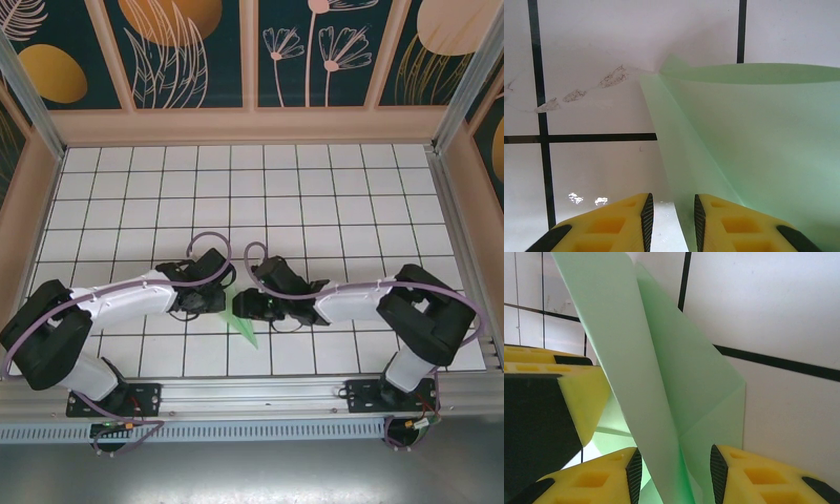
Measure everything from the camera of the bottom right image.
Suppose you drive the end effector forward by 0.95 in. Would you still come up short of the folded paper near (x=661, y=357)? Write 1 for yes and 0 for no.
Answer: 1
